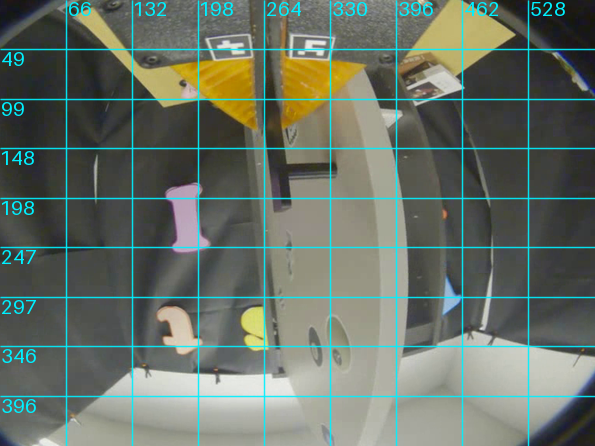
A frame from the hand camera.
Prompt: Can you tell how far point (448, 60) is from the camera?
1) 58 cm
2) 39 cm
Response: 1

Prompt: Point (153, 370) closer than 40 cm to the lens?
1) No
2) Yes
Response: 1

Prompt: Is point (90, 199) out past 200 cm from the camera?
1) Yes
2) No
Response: 2

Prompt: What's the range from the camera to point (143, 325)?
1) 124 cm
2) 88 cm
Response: 2

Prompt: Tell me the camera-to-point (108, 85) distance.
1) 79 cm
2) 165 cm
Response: 1

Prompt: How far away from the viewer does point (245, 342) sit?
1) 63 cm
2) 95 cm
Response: 2

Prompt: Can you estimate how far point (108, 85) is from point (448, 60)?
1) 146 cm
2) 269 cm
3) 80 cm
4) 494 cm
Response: 1

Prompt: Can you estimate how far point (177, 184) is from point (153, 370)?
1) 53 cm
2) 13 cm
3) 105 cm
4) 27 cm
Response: 3

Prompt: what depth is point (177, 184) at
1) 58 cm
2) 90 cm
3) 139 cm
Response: 2

